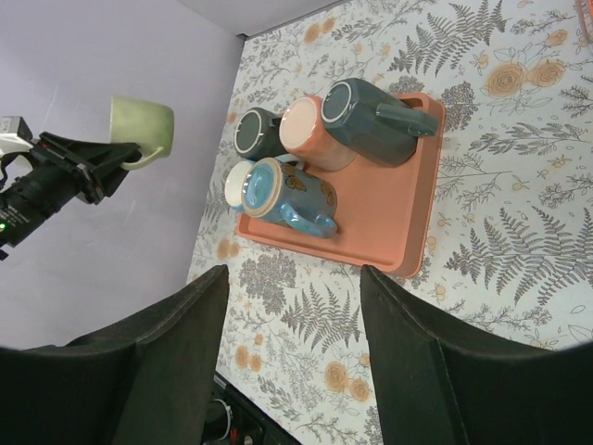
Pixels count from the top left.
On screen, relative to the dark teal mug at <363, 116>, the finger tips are lower.
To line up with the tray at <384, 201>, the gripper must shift right.
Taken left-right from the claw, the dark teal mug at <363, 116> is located 73 millimeters to the right.
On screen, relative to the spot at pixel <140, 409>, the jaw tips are higher.
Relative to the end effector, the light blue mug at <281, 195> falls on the left.
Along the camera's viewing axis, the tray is 479 millimeters out.
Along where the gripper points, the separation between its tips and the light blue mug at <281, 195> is 246 millimeters.
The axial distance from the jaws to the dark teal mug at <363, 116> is 265 millimeters.
